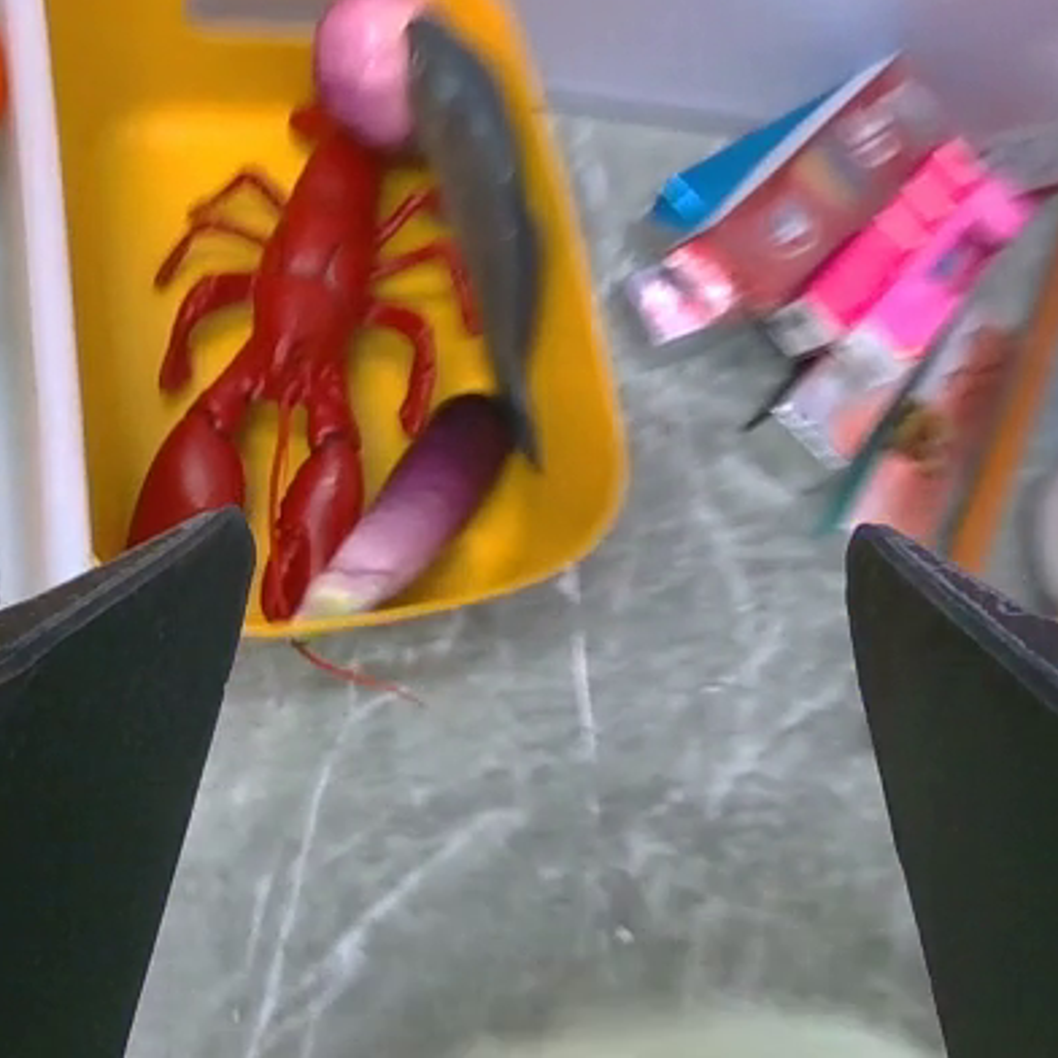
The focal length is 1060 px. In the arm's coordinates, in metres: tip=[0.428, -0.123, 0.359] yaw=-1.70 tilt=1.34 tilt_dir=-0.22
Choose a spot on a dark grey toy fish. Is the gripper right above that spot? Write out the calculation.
Dark grey toy fish: at (468, 141)
Spot straight below the gripper: (292, 788)
Error right in the picture ≈ 0.031 m
Error up in the picture ≈ 0.262 m
Picture right, in the arm's axes = (cos(yaw), sin(yaw)) = (cos(-1.70), sin(-1.70)) = (-0.129, -0.992)
Picture up, in the arm's axes = (-sin(yaw), cos(yaw)) = (0.992, -0.129)
Move = error right × picture right + error up × picture up = 0.031 × (-0.129, -0.992) + 0.262 × (0.992, -0.129) = (0.256, -0.065) m
Goal = tip + move = (0.428, -0.123) + (0.256, -0.065) = (0.684, -0.188) m
Distance to move = √(0.256² + (-0.065)²) = 0.264 m
Lined up (within 0.02 m)? 0.264 ≥ 0.02, so no
